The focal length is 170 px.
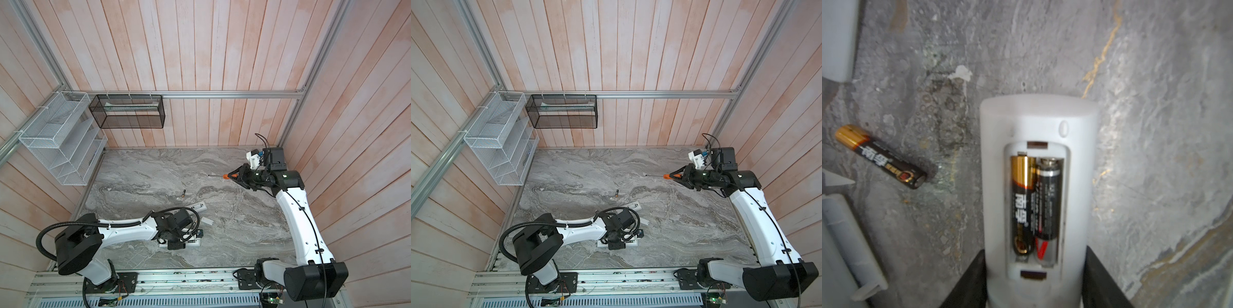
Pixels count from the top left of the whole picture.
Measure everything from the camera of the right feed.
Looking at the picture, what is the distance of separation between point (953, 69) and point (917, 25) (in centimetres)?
2.4

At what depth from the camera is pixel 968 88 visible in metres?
0.09

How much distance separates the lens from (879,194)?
10.0cm

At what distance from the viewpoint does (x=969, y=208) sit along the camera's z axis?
0.315 feet

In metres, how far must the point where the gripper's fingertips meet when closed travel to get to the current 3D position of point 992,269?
0.03

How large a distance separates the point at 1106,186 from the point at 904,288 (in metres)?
0.14

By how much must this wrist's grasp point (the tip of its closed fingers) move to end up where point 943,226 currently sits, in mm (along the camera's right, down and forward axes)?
(-50, -14, 7)

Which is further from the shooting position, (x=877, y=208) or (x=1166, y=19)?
(x=877, y=208)

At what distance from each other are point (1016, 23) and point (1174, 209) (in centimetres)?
11.4

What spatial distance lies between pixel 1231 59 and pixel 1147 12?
0.134ft

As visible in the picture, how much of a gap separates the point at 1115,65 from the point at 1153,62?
0.02m

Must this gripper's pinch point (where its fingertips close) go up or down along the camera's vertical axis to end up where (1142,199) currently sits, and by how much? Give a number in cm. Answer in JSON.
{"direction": "up", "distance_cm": 3.2}

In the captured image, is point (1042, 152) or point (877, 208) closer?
point (1042, 152)

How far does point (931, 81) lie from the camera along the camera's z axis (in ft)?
0.28

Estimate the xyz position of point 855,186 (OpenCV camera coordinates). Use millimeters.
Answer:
(-98, 18, 101)

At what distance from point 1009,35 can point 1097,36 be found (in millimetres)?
39

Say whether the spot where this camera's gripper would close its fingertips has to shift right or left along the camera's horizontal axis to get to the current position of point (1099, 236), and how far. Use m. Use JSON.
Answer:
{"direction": "right", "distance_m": 0.037}

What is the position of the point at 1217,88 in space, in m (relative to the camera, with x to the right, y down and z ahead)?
(0.085, -0.027, 0.074)

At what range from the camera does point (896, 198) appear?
0.10 meters

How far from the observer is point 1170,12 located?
72mm

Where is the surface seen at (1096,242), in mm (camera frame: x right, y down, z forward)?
(38, 46, 92)

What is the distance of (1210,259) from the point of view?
0.286 ft

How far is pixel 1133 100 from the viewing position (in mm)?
79

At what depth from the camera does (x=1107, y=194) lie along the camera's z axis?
87 millimetres
